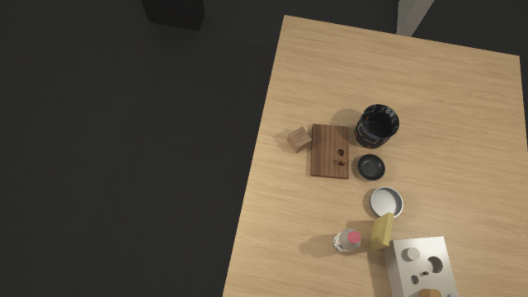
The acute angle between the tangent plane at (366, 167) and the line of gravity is 88 deg.
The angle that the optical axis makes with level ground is 69 deg.
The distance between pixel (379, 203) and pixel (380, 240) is 153 millimeters.
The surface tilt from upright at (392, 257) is 1 deg.
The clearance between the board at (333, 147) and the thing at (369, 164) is 24 millimeters.
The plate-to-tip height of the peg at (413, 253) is 18 millimeters.
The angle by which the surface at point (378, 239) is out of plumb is 0 deg.
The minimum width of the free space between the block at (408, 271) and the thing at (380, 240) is 20 millimeters.
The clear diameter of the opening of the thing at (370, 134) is 108 millimeters.
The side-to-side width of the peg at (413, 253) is 32 millimeters.
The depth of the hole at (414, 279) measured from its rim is 16 millimeters.
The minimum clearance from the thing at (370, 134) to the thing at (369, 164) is 23 millimeters.
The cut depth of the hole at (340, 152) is 14 millimeters.
